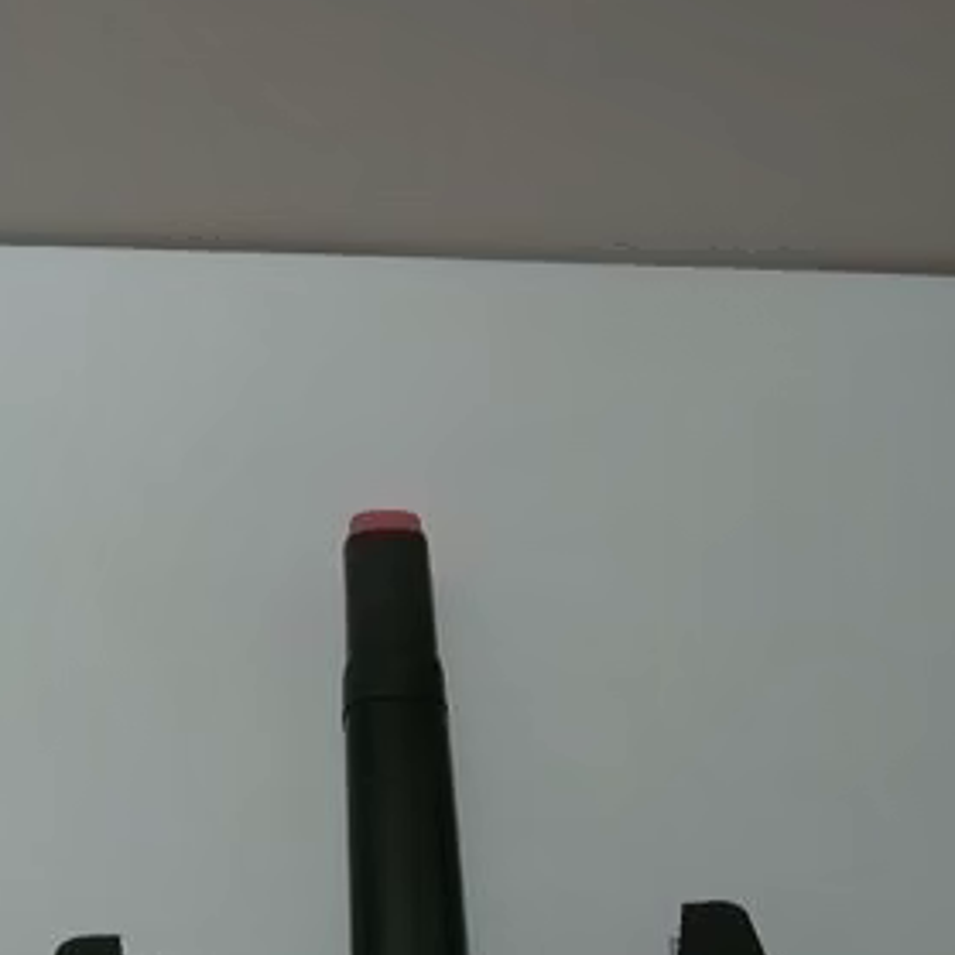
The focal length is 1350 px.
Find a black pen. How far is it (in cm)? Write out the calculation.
Pixel: (398, 843)
Endpoints: (349, 877), (458, 873)
Size in the image = √((458 - 349)² + (877 - 873)²) = 109 px
Real size ≈ 1.5 cm
Distance = focal length × real size / size in the image = 1350 × 1.5 / 109 = 18.6 cm
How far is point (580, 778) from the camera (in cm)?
20.9
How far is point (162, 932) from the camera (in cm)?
19.3
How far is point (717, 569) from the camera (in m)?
0.23
